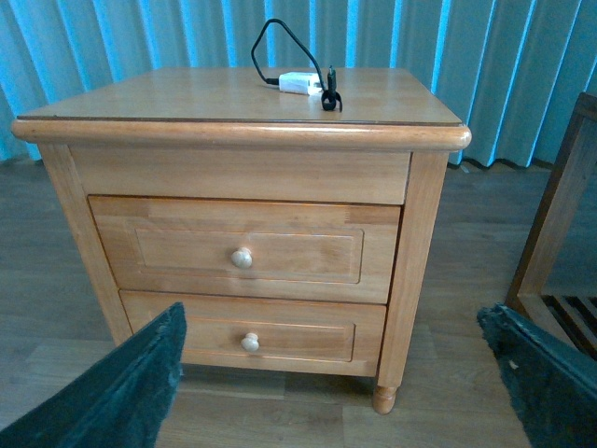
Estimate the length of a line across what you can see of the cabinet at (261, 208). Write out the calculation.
Actual size: about 45.6 cm
Opposite edges: (40, 151), (428, 251)
Size in pixels = sqrt((428 - 40)^2 + (251 - 151)^2) = 401 px
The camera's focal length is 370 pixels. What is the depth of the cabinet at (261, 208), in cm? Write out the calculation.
Depth = focal length * actual size / size in pixels = 370 * 45.6 / 401 = 42.1 cm
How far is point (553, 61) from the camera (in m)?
1.338
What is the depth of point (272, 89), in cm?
52.5
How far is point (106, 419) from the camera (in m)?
0.065
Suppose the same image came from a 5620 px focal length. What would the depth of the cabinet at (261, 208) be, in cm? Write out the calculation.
Depth = focal length * actual size / size in pixels = 5620 * 45.6 / 401 = 639.1 cm
